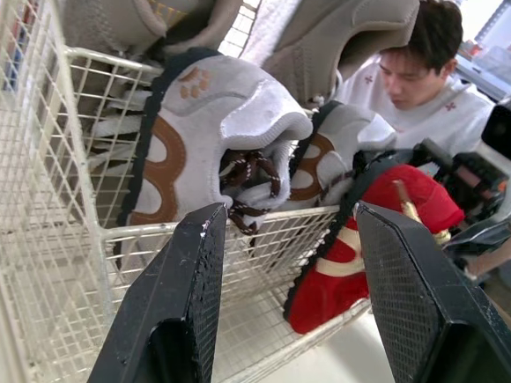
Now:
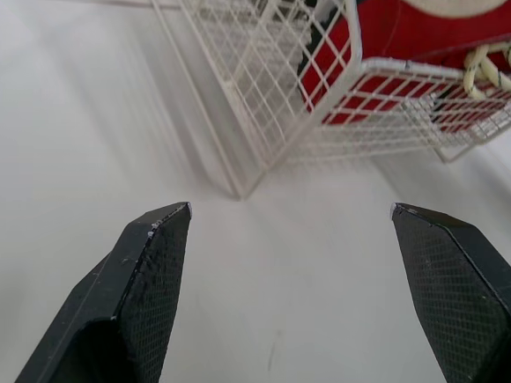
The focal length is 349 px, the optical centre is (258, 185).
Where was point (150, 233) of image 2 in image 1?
on the gripper
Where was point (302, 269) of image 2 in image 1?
out of view
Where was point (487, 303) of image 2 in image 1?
on the gripper
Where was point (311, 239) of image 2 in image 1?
out of view
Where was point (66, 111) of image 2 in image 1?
out of view
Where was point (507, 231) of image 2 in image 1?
out of view
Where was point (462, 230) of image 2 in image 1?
on the gripper
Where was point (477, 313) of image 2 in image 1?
on the gripper
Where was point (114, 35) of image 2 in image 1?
out of view
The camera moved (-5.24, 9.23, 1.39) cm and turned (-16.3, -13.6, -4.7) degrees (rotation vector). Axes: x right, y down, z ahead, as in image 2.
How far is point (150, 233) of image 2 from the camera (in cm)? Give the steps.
In image 1: it moves with the camera, so can't triangulate
Estimated depth ≈ 7.2 cm
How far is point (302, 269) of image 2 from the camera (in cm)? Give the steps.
In image 1: out of view, so can't triangulate
Estimated depth ≈ 20.1 cm
